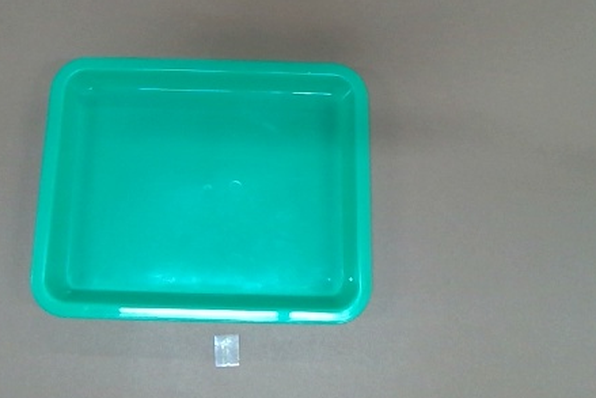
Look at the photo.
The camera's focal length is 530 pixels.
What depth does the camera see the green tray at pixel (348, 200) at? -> ~0.546 m
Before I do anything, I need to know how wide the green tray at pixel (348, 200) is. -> ~0.334 m
